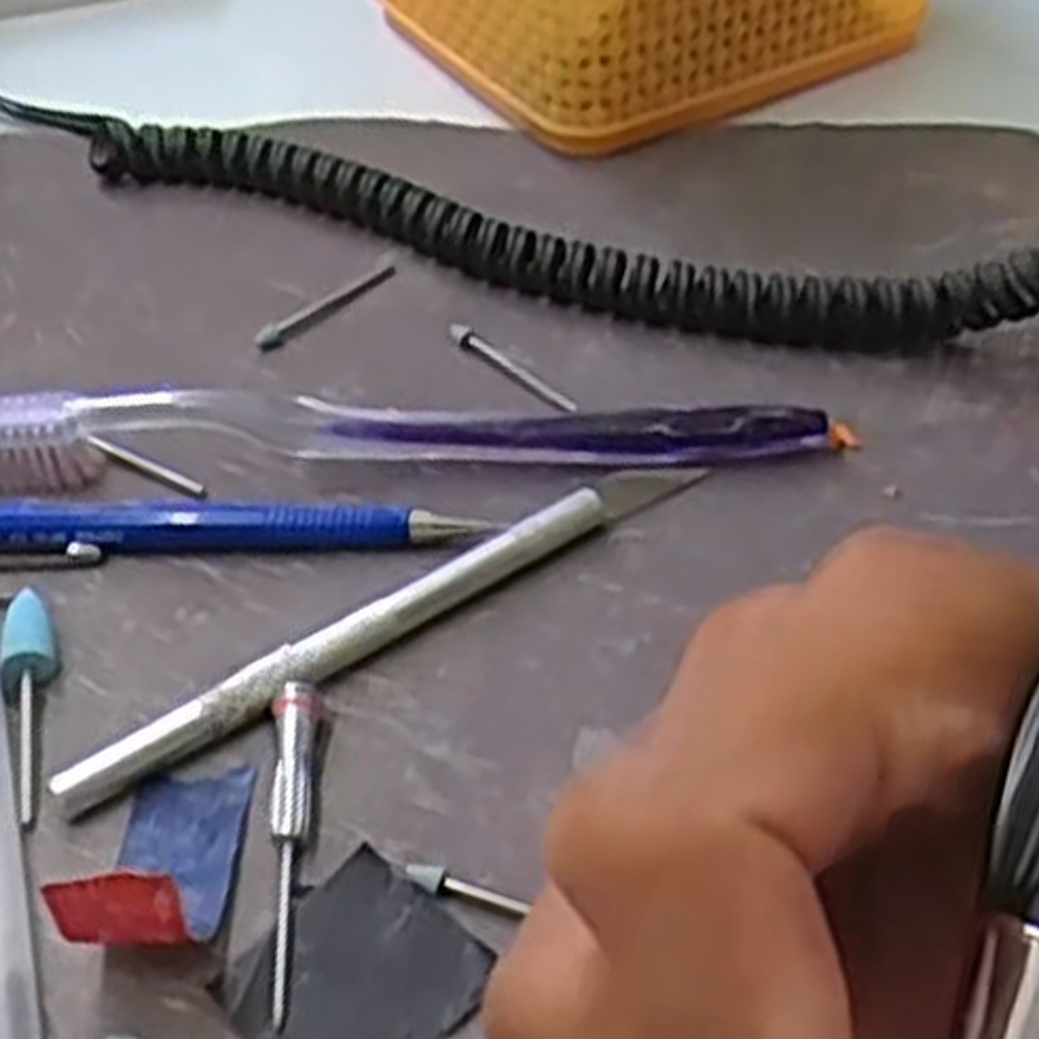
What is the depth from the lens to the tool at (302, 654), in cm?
28.6
